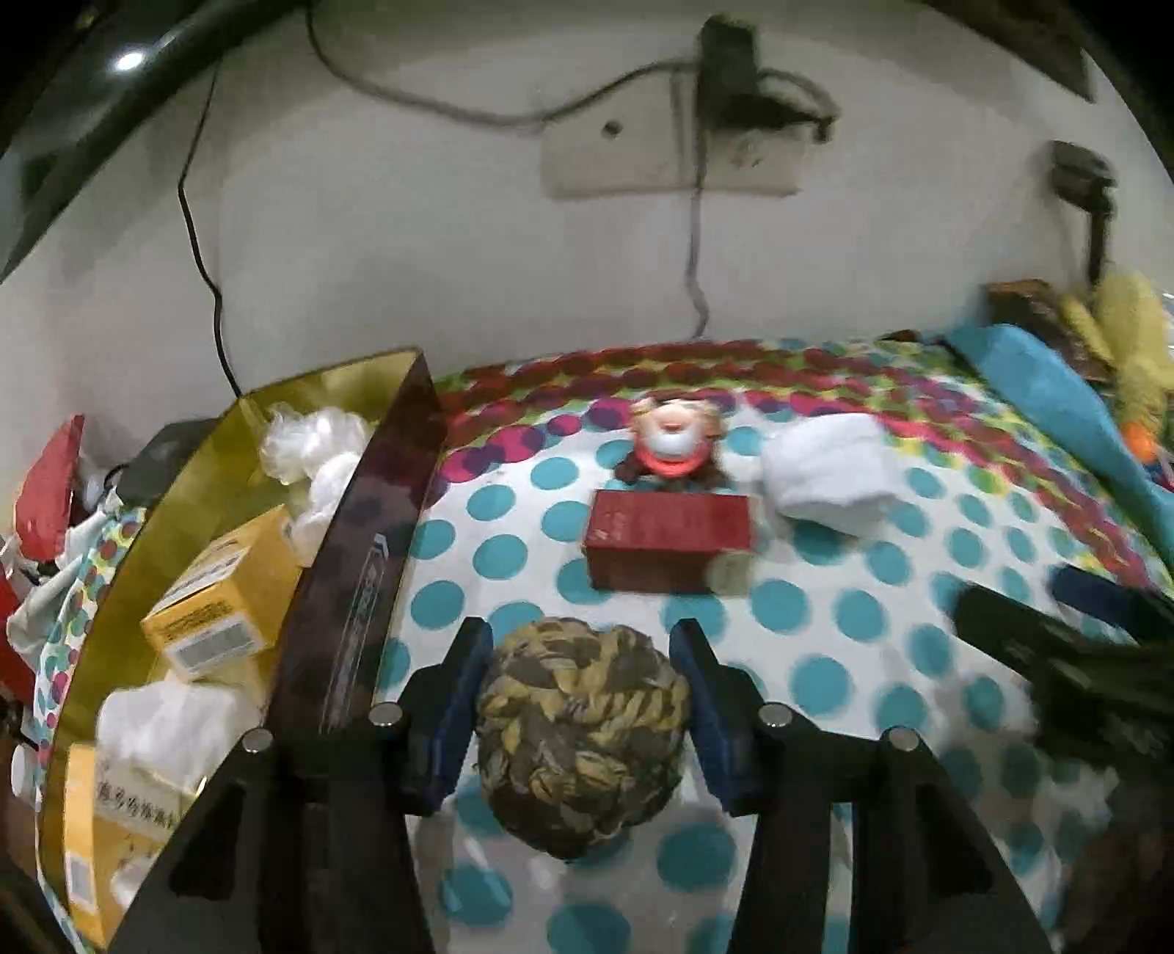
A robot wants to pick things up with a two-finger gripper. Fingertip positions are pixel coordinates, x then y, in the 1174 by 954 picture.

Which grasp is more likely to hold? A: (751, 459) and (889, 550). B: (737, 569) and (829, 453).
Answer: A

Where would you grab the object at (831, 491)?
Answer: [[755, 454], [897, 530]]

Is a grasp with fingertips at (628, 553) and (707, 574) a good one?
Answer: No

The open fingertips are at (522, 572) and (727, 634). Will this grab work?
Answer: No

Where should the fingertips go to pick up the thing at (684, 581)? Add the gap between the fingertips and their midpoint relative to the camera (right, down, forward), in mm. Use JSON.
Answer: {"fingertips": [[566, 573], [763, 540]], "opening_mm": 80, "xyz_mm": [35, 20, 173]}

